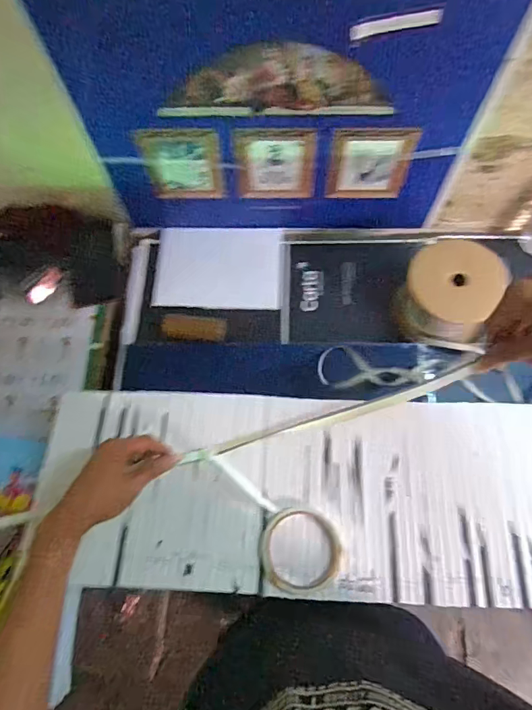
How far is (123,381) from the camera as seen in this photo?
2.505 feet

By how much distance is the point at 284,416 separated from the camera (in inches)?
22.05

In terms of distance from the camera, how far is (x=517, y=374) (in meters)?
0.723

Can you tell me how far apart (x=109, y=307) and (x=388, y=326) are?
0.508m

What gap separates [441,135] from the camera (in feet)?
2.150

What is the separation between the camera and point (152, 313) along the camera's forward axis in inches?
32.09

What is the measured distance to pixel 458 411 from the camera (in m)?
0.579

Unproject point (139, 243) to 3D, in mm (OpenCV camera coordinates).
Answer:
(-252, -224, 874)

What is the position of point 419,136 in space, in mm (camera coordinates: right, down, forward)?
(230, -328, 659)

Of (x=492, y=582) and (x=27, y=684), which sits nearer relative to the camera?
(x=27, y=684)

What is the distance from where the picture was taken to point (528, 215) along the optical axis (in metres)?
0.818

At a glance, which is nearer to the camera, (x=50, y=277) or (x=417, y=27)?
(x=417, y=27)

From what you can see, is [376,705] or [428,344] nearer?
[376,705]

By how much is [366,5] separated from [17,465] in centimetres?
76.1

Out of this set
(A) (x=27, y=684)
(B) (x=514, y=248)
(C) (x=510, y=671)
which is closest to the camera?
(A) (x=27, y=684)

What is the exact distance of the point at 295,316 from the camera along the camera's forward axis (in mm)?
807

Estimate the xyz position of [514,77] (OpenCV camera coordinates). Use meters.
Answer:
(0.320, -0.358, 0.565)

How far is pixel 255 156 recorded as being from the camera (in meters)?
0.708

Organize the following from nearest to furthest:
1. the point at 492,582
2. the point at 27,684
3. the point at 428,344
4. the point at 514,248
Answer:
1. the point at 27,684
2. the point at 492,582
3. the point at 428,344
4. the point at 514,248

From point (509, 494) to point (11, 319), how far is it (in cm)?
82.4

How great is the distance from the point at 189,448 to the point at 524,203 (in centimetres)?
74.2

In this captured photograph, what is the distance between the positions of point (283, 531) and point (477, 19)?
63.8 centimetres

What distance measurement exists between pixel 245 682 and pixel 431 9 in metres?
0.854
